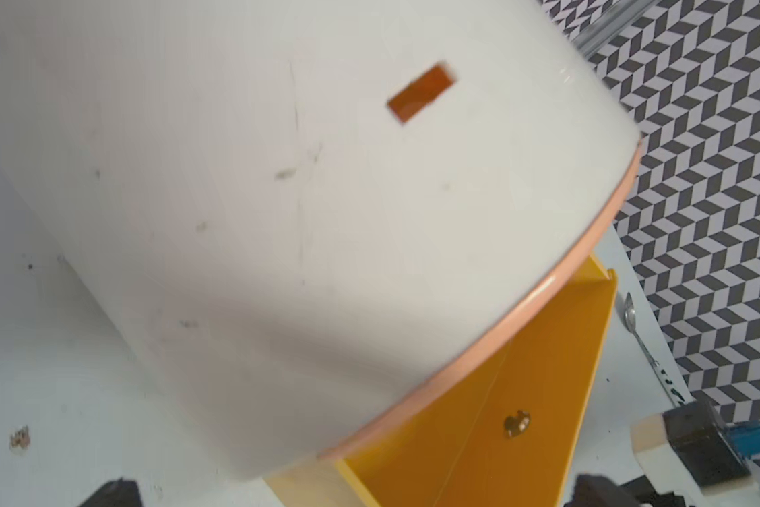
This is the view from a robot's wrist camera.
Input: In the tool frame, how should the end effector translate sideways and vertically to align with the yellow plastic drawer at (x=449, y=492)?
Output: The in-plane displacement from the gripper axis to the yellow plastic drawer at (x=449, y=492) amounts to 6 centimetres right and 13 centimetres down.
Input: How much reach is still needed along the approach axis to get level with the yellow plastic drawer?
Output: Estimated 9 centimetres.
